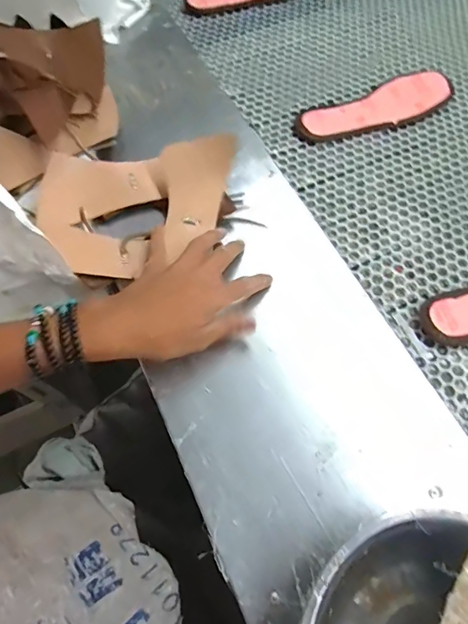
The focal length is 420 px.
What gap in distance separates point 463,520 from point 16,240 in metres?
0.42

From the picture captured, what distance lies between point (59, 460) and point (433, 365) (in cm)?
43.4

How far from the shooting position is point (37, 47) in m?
0.51

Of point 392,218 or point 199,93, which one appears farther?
point 199,93

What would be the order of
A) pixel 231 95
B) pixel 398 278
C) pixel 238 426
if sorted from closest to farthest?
pixel 238 426 < pixel 398 278 < pixel 231 95

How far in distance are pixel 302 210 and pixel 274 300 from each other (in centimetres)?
13.4

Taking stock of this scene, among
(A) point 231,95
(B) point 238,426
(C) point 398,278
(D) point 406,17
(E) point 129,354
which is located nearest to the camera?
(E) point 129,354

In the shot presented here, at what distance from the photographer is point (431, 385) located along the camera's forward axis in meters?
0.43

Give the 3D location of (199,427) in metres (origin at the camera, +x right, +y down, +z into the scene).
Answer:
(-0.032, 0.106, 0.389)

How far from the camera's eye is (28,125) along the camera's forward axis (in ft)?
1.77

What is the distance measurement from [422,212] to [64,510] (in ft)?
1.71

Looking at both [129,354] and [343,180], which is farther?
[343,180]

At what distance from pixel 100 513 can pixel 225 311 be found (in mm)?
227

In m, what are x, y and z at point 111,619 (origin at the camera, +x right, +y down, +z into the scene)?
(-0.100, 0.252, 0.347)

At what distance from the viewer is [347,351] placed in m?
0.44

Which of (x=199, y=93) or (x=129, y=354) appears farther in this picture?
(x=199, y=93)

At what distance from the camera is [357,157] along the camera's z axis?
0.57m

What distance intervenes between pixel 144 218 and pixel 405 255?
311mm

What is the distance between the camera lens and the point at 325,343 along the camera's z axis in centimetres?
44.0

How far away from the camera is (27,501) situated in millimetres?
387

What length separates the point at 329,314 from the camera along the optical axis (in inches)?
18.08

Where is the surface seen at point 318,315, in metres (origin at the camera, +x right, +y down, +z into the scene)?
(0.091, 0.004, 0.457)

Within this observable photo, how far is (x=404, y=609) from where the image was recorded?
32.2 cm
